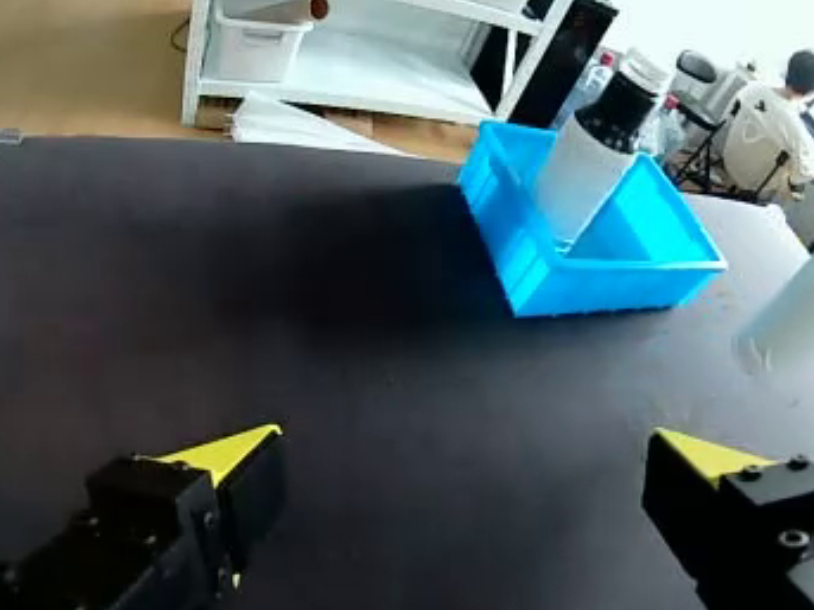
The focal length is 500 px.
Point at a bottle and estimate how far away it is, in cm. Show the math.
Pixel: (592, 157)
Edges: (564, 125), (627, 168)
Span in the image = sqrt((627 - 564)^2 + (168 - 125)^2) = 76 px
Real span: about 5.9 cm
Depth = focal length * real span / span in the image = 500 * 5.9 / 76 = 38.8 cm
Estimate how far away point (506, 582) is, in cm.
24.7
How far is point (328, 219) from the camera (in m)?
0.384
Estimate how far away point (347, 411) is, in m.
0.286
